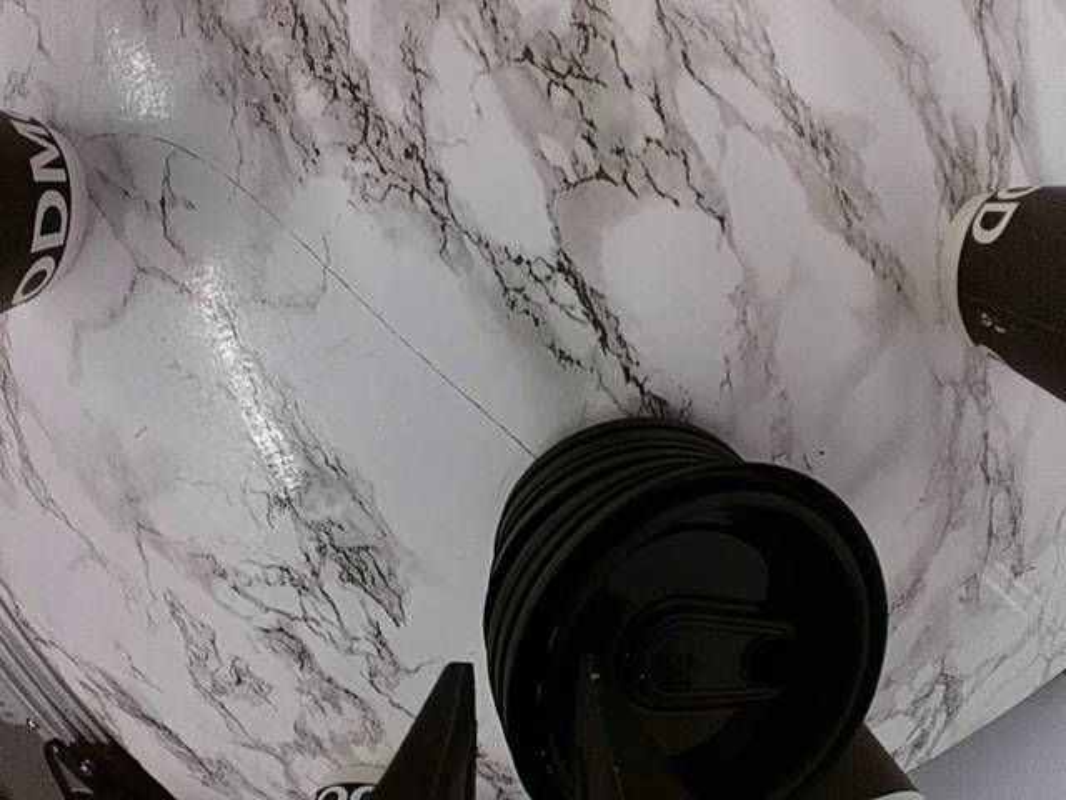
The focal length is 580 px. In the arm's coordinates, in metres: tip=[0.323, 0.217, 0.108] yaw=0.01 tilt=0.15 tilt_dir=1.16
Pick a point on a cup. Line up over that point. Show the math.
Cup: pixel (42, 179)
Going straight down, the gripper lands at: (524, 680)
Error right in the picture ≈ -0.136 m
Error up in the picture ≈ 0.104 m
Picture right, in the arm's axes = (cos(yaw), sin(yaw)) = (cos(0.01), sin(0.01)) = (1.000, 0.010)
Picture up, in the arm's axes = (-sin(yaw), cos(yaw)) = (-0.010, 1.000)
Move = error right × picture right + error up × picture up = -0.136 × (1.000, 0.010) + 0.104 × (-0.010, 1.000) = (-0.137, 0.103) m
Target = tip + move = (0.323, 0.217) + (-0.137, 0.103) = (0.186, 0.320) m
Distance to move = √((-0.137)² + 0.103²) = 0.171 m
Lined up before moving (within 0.02 m)? 0.171 ≥ 0.02, so no
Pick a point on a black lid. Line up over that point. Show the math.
Black lid: pixel (687, 590)
Going straight down, the gripper lands at: (524, 680)
Error right in the picture ≈ 0.036 m
Error up in the picture ≈ 0.003 m
Picture right, in the arm's axes = (cos(yaw), sin(yaw)) = (cos(0.01), sin(0.01)) = (1.000, 0.010)
Picture up, in the arm's axes = (-sin(yaw), cos(yaw)) = (-0.010, 1.000)
Move = error right × picture right + error up × picture up = 0.036 × (1.000, 0.010) + 0.003 × (-0.010, 1.000) = (0.036, 0.003) m
Target = tip + move = (0.323, 0.217) + (0.036, 0.003) = (0.359, 0.220) m
Distance to move = √(0.036² + 0.003²) = 0.036 m
Lined up before moving (within 0.02 m)? 0.036 ≥ 0.02, so no
